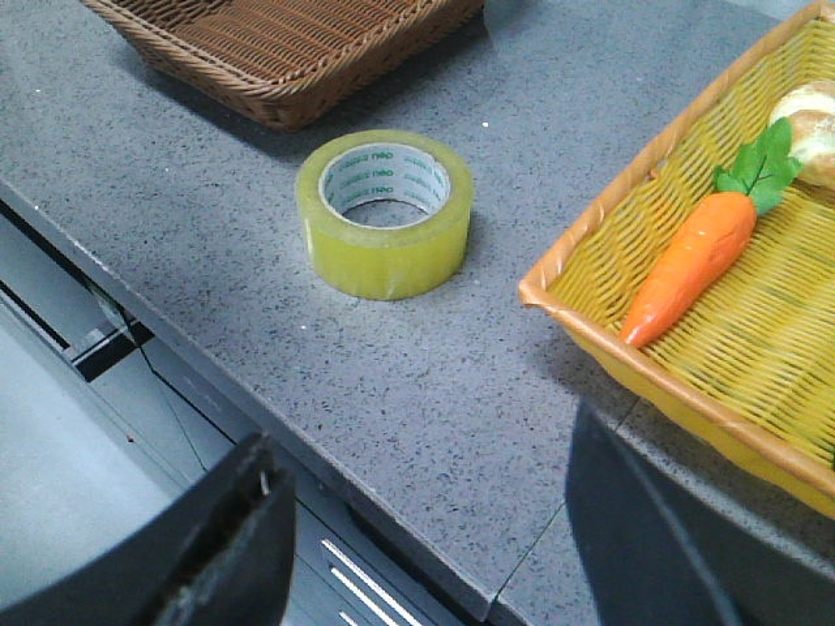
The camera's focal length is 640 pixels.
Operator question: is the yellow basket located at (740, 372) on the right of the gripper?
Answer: yes
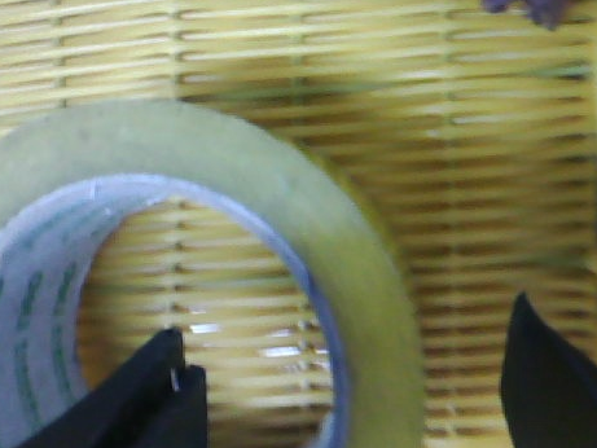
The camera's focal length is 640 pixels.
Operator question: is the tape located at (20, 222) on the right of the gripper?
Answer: no
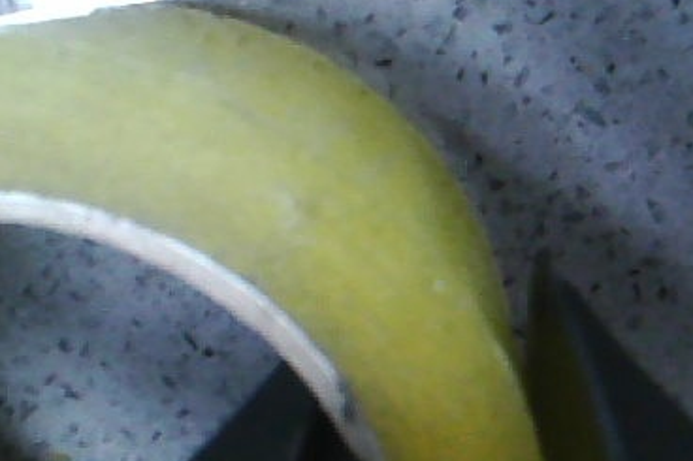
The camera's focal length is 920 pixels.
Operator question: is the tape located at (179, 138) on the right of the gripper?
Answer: no
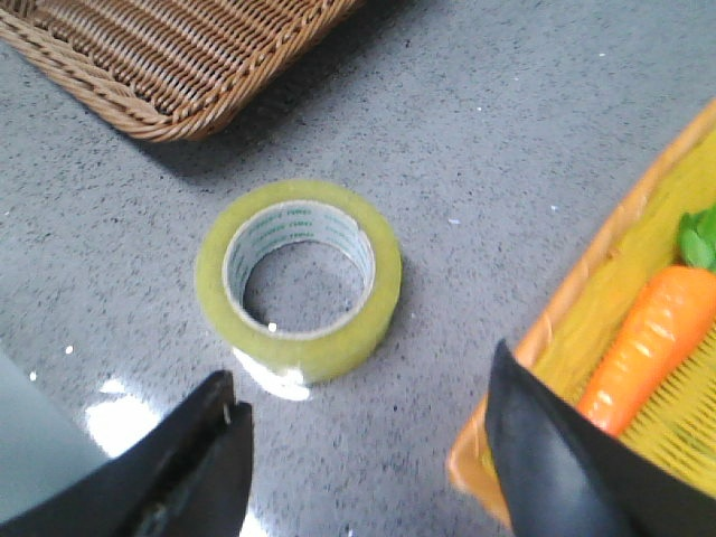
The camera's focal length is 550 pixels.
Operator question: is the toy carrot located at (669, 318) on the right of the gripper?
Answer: yes
